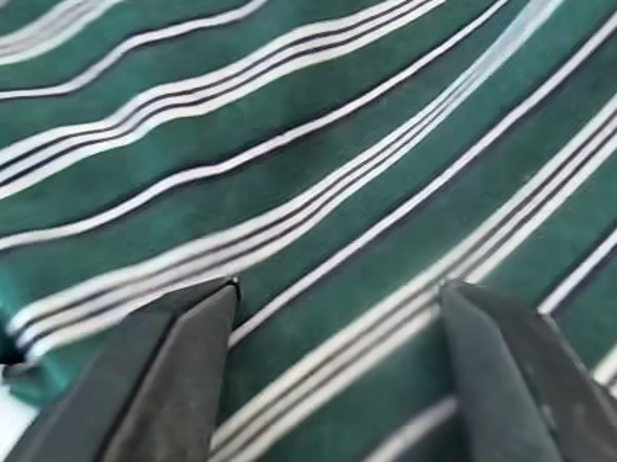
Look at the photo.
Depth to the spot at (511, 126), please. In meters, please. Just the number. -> 0.114
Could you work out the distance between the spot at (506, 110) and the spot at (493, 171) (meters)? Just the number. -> 0.019
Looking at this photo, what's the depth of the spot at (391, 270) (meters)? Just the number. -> 0.102
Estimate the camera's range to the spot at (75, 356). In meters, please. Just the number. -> 0.093
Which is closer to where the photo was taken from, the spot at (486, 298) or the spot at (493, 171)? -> spot at (486, 298)
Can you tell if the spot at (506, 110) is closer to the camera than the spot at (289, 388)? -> No.
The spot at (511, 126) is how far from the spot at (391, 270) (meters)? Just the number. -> 0.051
